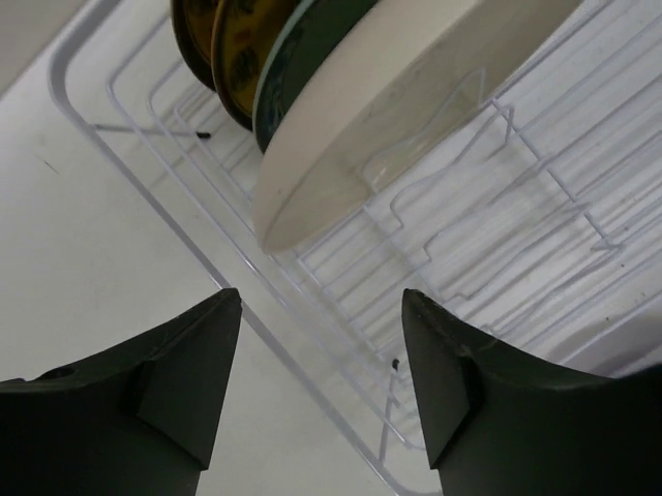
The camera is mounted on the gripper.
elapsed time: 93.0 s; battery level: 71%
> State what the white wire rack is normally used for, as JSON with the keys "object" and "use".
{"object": "white wire rack", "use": "holding dishes while they drain and dry"}
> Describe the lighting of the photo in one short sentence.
The lighting is rather dim, with soft shadows.
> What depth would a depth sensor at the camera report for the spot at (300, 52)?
Roughly 17.2 centimeters.
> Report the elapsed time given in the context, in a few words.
93.0 s
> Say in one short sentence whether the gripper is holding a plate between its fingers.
No, there is no plate between the gripper's fingers.
